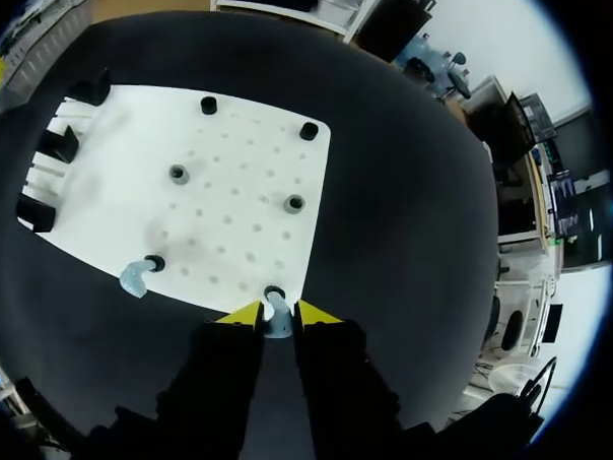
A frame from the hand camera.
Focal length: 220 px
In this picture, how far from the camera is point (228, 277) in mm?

From the lens, point (228, 277) is about 132 millimeters away.

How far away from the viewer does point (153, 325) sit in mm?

From the lens, point (153, 325) is about 112 millimeters away.

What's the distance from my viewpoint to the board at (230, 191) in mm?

Looking through the camera, the board at (230, 191) is about 139 millimeters away.

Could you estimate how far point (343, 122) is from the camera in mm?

The distance between the lens and point (343, 122) is 182 millimeters.

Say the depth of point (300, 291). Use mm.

Point (300, 291) appears at a camera distance of 148 millimeters.

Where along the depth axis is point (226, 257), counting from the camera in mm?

In this image, the depth of point (226, 257) is roughly 133 millimeters.

